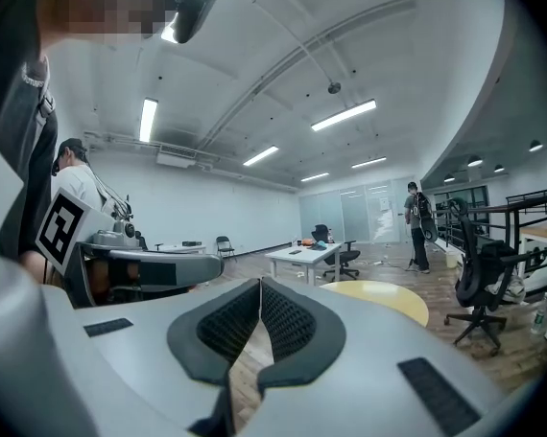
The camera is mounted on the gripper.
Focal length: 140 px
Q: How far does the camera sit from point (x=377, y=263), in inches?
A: 117.7 inches or so.
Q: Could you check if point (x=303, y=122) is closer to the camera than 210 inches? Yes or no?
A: yes
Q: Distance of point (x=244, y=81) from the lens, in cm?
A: Point (x=244, y=81) sits about 182.8 centimeters away.
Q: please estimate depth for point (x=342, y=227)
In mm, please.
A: Roughly 6125 millimeters from the viewpoint.
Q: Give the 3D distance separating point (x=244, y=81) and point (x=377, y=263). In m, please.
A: Somewhere around 4.600 meters.
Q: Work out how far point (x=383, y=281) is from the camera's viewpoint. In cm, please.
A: The camera is 208.7 centimeters from point (x=383, y=281).
